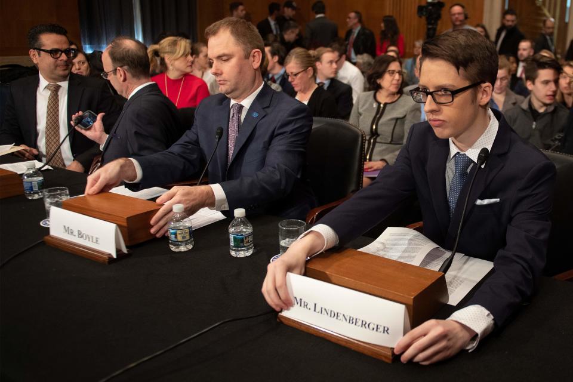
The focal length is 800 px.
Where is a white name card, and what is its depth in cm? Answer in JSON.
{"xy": [347, 311], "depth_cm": 151.6}
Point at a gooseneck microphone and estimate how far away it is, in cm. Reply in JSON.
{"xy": [480, 163], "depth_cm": 177.9}
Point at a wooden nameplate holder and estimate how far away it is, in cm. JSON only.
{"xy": [377, 285], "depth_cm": 154.4}
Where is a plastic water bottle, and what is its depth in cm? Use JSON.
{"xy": [240, 235], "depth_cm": 186.4}
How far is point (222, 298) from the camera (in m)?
1.683
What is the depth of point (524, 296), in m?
1.645
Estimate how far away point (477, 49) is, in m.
1.793
